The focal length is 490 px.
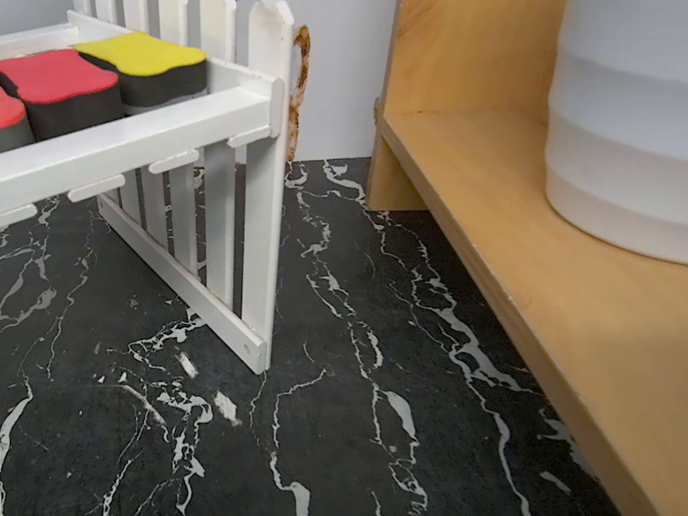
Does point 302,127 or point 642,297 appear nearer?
point 642,297

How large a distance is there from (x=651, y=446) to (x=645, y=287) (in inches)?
3.10

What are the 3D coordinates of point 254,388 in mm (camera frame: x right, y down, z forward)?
(-48, 65, 259)

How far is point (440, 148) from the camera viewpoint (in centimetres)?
33.6

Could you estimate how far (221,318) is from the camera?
273 millimetres

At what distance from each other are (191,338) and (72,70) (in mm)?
157

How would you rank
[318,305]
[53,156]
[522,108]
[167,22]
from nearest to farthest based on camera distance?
[53,156] → [167,22] → [318,305] → [522,108]

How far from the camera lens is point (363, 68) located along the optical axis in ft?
1.62

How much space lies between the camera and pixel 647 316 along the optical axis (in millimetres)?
221

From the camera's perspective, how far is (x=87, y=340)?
26.3cm

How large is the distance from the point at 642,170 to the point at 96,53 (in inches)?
8.74

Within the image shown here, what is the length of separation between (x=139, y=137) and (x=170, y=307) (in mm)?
166

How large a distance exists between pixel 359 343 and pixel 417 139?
129 mm

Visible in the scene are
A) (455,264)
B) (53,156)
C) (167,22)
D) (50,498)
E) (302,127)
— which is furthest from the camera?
(302,127)

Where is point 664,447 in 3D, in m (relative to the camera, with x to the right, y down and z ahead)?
(0.085, 0.050, 0.174)

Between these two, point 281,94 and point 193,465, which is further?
point 193,465

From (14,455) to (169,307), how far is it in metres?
0.12

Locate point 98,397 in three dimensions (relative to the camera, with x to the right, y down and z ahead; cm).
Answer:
(-12.8, 6.9, 23.4)

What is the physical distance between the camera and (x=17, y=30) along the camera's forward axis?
15.11 inches

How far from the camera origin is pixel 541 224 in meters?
0.27

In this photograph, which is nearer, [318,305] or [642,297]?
[642,297]

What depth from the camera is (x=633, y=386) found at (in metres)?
0.19

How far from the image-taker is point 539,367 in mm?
203
